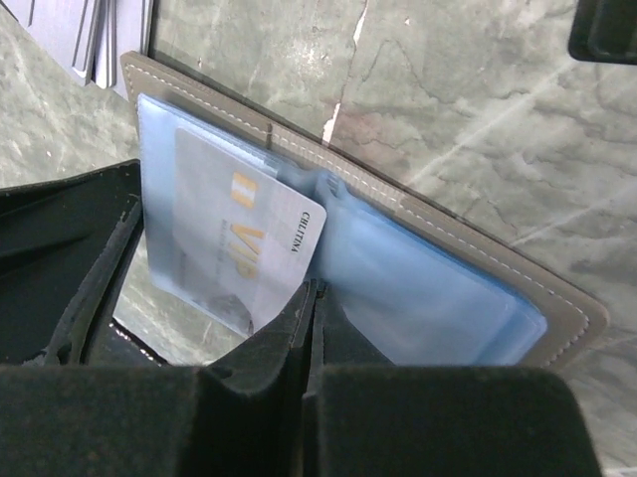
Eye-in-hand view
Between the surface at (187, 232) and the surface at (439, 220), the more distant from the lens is the surface at (187, 232).
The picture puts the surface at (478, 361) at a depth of 12.3 centimeters.
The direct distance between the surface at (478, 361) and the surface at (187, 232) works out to 10.8 centimeters.
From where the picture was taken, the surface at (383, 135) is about 11.2 centimeters away.
